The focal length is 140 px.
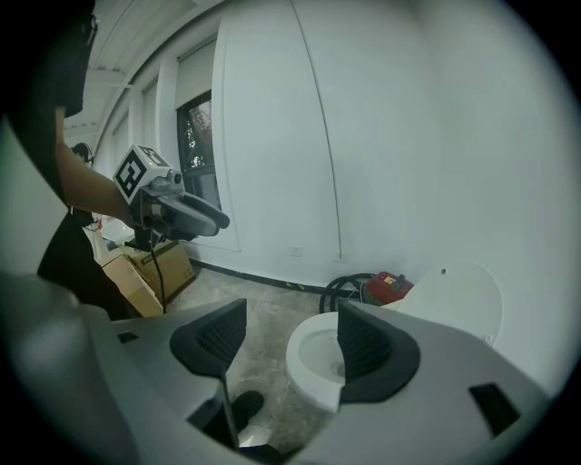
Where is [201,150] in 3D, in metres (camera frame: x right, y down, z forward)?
(-0.941, -0.879, 1.172)

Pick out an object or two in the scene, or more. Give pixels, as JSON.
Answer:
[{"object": "bowl", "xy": [314, 361]}]

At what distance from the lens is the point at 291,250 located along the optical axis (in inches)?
41.06

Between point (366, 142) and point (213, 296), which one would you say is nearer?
point (366, 142)

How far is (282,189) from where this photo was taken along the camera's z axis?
34.32 inches

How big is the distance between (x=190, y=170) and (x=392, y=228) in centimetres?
197.6

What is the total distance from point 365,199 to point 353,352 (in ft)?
2.866

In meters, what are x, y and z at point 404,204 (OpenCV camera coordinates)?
(0.717, -0.181, 0.716)

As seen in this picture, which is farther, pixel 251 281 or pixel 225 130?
pixel 251 281

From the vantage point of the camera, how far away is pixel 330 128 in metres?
0.657

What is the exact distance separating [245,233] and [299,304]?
72.8cm

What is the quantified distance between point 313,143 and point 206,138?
3.816ft

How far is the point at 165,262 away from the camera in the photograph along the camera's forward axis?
3.026ft

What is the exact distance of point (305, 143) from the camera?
28.49 inches

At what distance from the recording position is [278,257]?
1.100 meters

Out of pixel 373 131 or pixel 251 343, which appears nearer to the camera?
pixel 373 131

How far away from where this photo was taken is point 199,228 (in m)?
0.175

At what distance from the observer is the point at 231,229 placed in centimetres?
110.3
